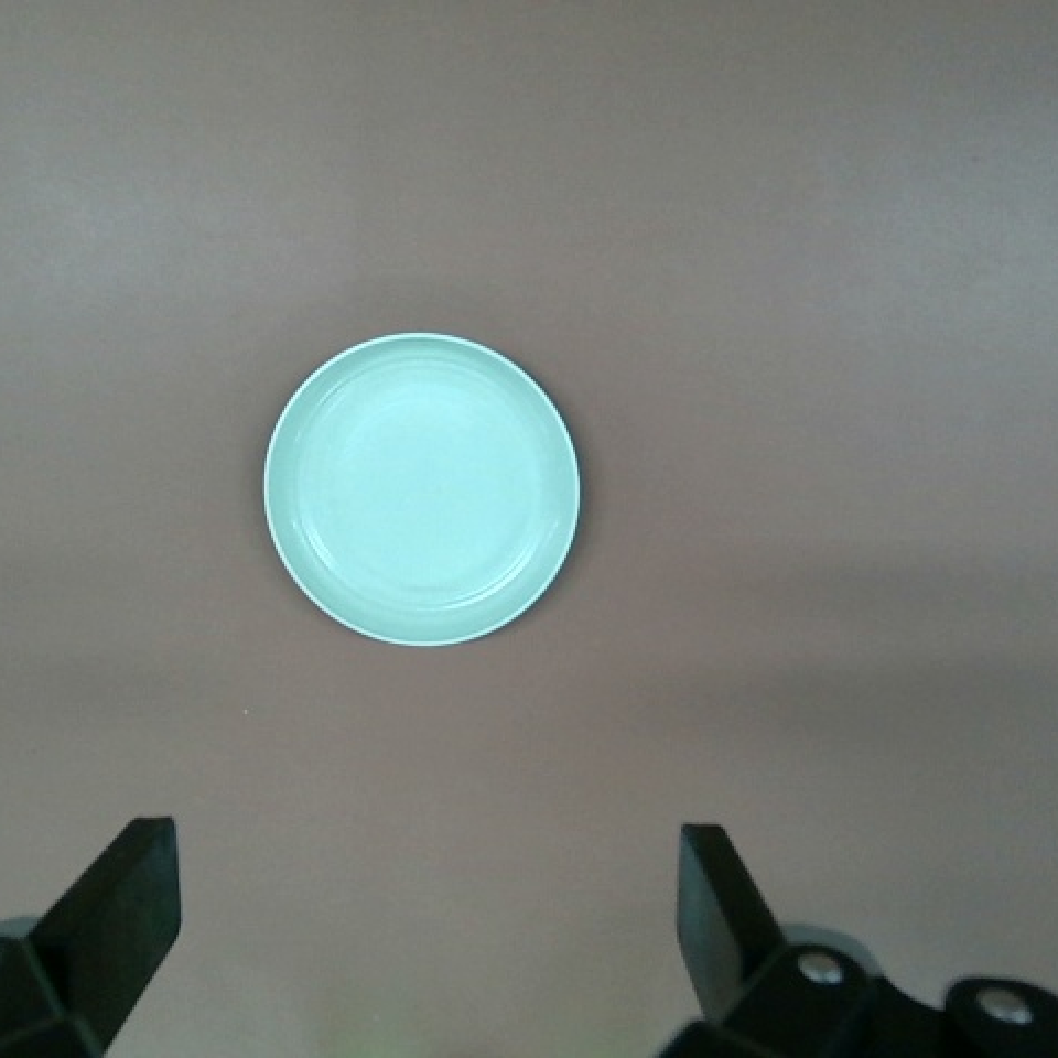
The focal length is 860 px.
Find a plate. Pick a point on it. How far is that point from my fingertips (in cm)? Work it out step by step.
Where the fingertips would meet: at (436, 843), depth ≈ 16.4 cm
Plate: at (422, 483), depth ≈ 55.4 cm
Ahead = object depth - fingertip depth = 55.4 - 16.4 = 39.0 cm
Right of the fingertips ≈ -3.5 cm
Down from the fingertips ≈ -9.1 cm
Distance = √(ahead² + right² + down²) = √(39.0² + (-3.5)² + (-9.1)²) = 40.2 cm
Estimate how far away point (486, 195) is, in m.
0.53
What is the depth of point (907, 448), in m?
0.55
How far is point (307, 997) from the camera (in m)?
0.64
